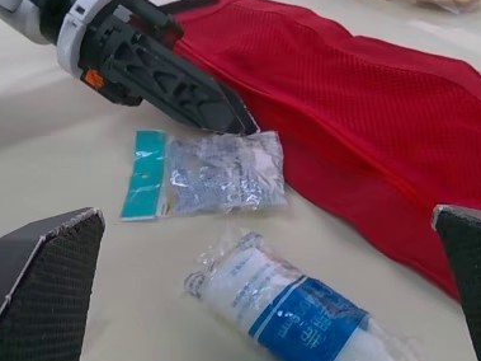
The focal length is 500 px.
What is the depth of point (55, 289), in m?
0.077
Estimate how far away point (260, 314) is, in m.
0.198
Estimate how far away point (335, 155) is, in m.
0.301
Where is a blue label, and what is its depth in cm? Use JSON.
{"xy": [310, 320], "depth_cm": 19.0}
